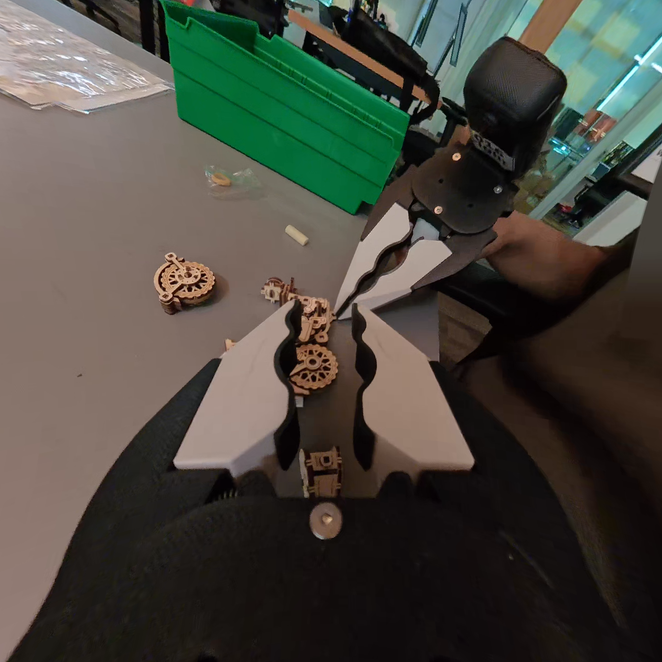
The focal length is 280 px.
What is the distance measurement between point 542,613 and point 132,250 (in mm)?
266

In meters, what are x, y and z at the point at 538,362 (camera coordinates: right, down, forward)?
(0.170, 0.027, 0.229)

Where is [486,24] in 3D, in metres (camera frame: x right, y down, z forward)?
(2.159, -4.254, 3.873)

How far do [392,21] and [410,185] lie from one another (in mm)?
6804

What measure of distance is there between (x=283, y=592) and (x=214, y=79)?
449 mm

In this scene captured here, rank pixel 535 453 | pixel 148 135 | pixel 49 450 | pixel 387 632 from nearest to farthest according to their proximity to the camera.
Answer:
pixel 387 632, pixel 49 450, pixel 535 453, pixel 148 135

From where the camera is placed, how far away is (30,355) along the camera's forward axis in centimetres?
14.4

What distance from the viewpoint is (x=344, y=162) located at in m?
0.340

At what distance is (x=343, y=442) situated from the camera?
180 mm

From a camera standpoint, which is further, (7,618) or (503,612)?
(7,618)

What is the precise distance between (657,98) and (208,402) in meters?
4.252

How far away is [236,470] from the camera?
0.205 feet

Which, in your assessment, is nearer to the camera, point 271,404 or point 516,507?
point 516,507

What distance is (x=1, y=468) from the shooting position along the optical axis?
0.116 meters

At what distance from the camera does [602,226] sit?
2.267 metres

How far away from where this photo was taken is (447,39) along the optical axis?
436.4 cm

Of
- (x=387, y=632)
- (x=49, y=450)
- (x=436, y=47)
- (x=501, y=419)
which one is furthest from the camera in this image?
(x=436, y=47)

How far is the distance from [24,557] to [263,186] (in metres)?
0.356

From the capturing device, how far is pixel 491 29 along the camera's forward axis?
12.742 ft

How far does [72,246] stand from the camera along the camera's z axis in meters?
0.192

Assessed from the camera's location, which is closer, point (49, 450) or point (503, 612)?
point (503, 612)

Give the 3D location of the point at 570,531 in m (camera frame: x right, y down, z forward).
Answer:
(0.045, 0.038, 0.052)

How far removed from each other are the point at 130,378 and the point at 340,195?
32.4cm
